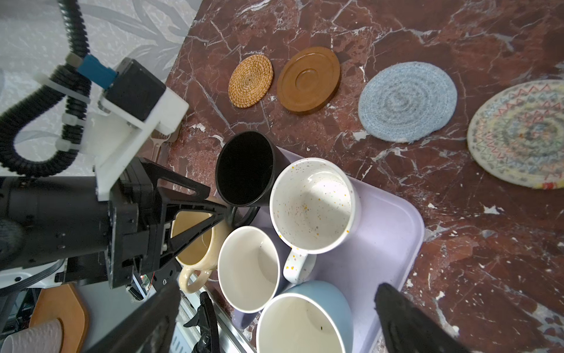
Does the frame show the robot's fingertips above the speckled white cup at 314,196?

No.

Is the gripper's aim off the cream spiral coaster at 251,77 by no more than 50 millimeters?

No

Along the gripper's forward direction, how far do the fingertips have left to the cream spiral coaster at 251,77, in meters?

0.38 meters more.

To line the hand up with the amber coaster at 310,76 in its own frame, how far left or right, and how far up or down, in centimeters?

You'd move 6 centimeters right and 8 centimeters up.

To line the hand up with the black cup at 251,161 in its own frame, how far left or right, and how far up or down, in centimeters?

It's 3 centimeters left and 2 centimeters down in the gripper's frame.

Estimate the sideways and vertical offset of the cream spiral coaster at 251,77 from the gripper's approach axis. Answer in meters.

You'd move 0.04 meters left and 0.08 meters up.

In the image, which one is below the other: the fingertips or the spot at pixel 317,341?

The spot at pixel 317,341 appears below the fingertips in the image.

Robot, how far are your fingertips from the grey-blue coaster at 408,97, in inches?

The grey-blue coaster at 408,97 is 11 inches away.

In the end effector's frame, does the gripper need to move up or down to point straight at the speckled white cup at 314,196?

It's down in the gripper's frame.

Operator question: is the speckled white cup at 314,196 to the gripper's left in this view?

No

